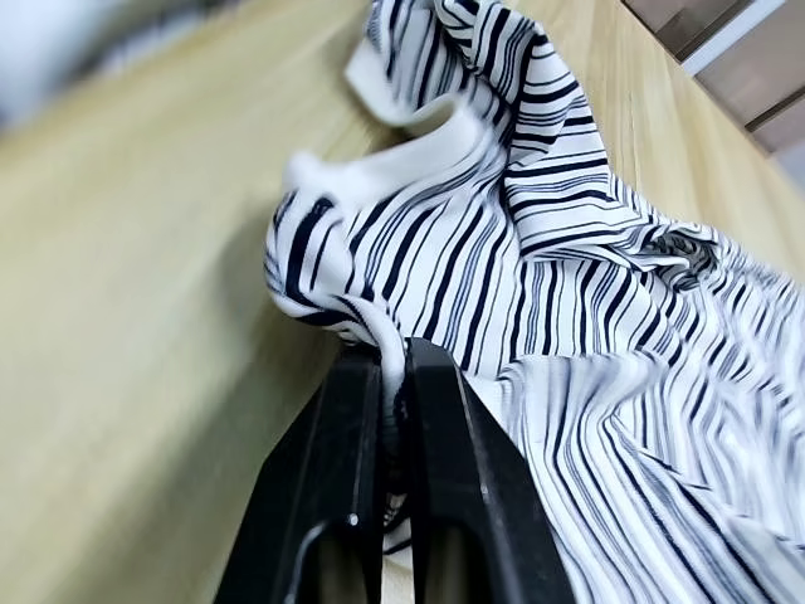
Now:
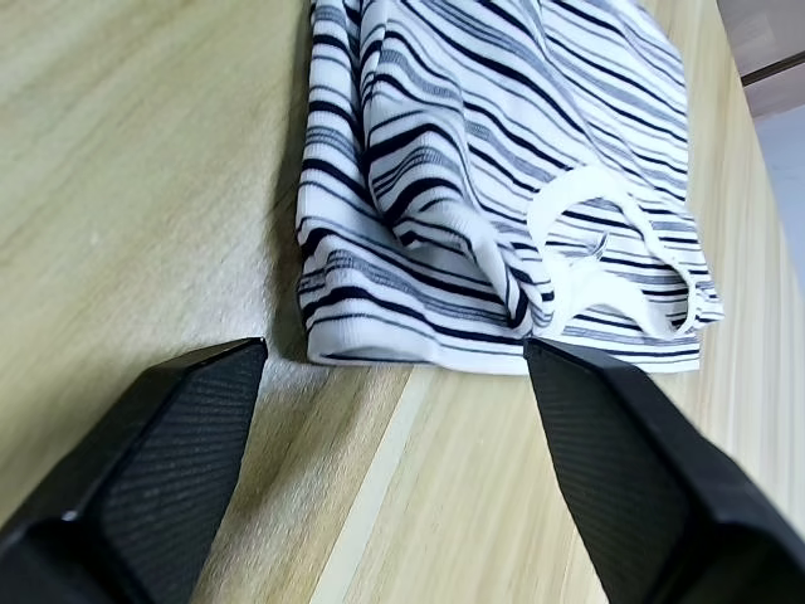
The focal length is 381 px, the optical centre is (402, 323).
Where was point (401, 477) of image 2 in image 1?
out of view
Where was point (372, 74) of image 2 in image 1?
moved
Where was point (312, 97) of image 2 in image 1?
moved
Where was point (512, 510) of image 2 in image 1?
out of view
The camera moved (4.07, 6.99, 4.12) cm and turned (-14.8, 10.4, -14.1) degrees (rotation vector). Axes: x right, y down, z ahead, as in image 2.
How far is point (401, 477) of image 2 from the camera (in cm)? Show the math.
In image 1: out of view, so can't triangulate
Estimated depth: about 11.9 cm
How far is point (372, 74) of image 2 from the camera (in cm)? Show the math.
In image 1: it moved, so can't triangulate
Estimated depth: about 11.4 cm
